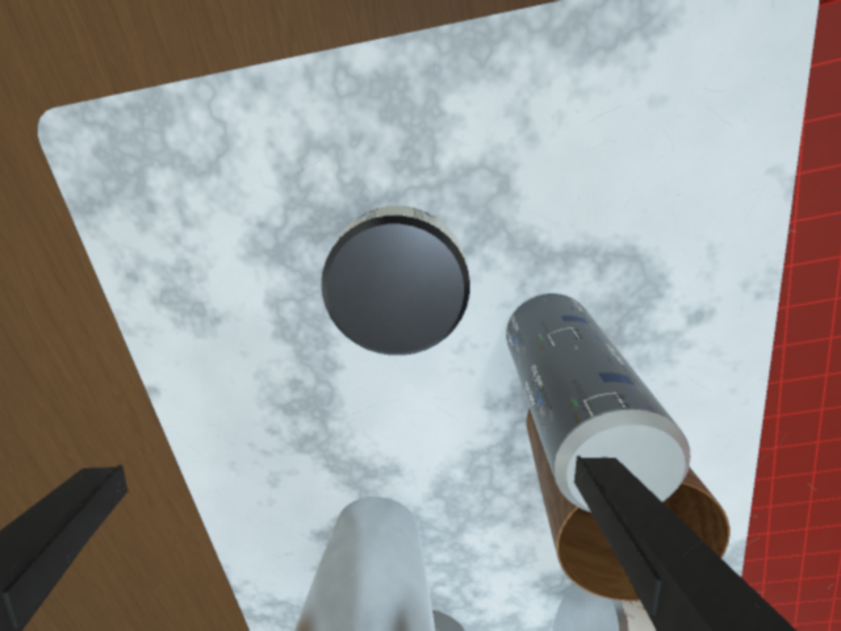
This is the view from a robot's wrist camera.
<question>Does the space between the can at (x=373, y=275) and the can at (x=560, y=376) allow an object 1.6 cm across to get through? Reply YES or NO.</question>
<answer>YES</answer>
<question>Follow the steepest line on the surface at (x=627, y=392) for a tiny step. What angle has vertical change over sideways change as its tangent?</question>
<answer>90°</answer>
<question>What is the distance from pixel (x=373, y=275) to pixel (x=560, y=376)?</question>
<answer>11.1 cm</answer>
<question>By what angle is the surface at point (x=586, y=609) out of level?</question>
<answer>90°</answer>
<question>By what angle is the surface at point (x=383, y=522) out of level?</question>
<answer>82°</answer>
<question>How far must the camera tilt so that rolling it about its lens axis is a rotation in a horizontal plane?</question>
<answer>23°</answer>
